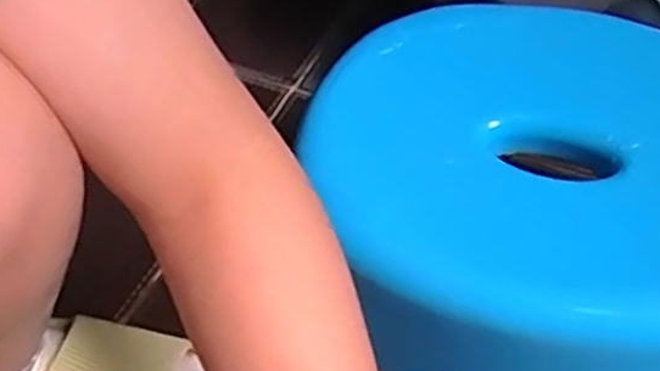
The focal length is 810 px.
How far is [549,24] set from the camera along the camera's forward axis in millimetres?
468

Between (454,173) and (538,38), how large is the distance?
10.1cm

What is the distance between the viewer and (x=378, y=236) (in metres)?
0.399

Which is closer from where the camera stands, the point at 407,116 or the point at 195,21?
the point at 195,21

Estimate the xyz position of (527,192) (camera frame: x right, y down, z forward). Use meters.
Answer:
(0.105, 0.004, 0.417)

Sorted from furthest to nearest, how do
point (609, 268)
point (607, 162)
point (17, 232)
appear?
1. point (607, 162)
2. point (609, 268)
3. point (17, 232)

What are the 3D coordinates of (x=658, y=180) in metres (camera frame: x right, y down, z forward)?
(0.170, -0.003, 0.400)

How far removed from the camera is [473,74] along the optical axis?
1.505 ft

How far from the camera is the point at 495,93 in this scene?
453 mm

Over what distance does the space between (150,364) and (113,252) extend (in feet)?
0.714

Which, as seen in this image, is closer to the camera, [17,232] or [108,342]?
[17,232]

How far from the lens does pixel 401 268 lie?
388 mm

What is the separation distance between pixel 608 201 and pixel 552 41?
0.359 ft

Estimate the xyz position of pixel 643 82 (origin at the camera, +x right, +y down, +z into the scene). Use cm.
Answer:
(17.5, -5.8, 43.5)

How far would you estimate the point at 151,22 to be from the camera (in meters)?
0.295

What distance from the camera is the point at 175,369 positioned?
55.0 centimetres

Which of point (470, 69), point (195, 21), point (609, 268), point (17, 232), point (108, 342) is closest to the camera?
point (17, 232)

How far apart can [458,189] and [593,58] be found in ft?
0.375

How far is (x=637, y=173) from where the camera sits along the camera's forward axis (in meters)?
0.406

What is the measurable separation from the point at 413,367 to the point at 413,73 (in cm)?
16.6

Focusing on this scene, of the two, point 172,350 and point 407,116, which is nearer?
point 407,116

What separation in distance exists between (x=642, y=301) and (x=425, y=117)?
15.9 cm

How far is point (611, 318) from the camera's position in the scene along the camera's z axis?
14.09 inches
